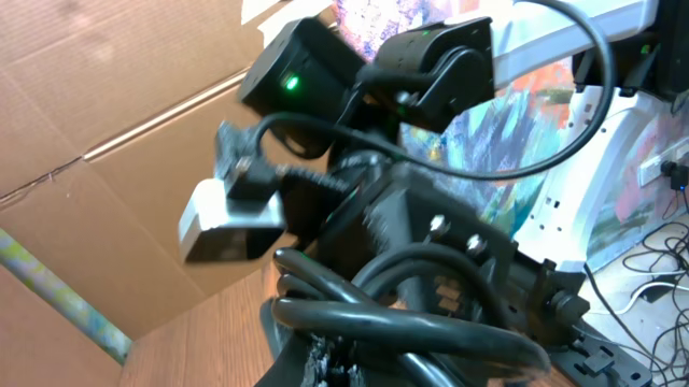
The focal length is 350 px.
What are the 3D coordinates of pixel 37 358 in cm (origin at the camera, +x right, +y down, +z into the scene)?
(-56.9, 30.4, 64.0)

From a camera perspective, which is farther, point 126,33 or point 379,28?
point 379,28

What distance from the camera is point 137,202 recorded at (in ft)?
2.51

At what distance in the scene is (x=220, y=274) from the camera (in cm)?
88.9

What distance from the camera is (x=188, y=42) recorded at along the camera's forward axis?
2.268 feet

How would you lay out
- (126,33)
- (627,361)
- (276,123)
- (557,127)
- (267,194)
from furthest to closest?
(557,127) → (126,33) → (627,361) → (276,123) → (267,194)

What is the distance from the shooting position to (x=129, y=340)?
2.887 ft

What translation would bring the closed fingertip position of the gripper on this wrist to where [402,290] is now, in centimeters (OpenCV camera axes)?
(2.0, -0.1, 2.4)

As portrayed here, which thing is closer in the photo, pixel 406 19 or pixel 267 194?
pixel 267 194

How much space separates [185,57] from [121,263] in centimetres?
49.1

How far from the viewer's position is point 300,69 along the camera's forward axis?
0.690 ft

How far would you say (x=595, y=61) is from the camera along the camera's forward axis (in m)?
0.35

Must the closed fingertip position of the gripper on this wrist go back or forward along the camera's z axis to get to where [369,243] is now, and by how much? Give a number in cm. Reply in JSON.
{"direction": "forward", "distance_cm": 7.7}

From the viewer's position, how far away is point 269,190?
160 mm

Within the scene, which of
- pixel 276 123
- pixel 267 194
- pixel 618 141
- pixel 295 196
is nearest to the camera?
pixel 267 194

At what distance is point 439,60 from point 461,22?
0.03 meters

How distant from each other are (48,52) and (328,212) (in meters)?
0.74

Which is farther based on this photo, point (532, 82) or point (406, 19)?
point (532, 82)

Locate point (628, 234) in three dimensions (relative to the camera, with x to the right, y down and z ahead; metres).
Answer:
(1.183, 0.171, 1.450)

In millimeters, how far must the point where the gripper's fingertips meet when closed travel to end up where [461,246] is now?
70

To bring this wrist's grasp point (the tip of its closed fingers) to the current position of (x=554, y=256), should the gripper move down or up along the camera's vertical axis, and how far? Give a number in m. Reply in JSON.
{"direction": "down", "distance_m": 0.033}

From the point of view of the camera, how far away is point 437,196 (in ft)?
0.46

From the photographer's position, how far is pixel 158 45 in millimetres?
678

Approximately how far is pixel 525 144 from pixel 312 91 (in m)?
1.05

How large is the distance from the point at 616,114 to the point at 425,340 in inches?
15.42

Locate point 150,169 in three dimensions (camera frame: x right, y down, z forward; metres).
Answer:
(-0.420, -0.053, 0.749)

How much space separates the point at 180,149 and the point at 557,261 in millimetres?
717
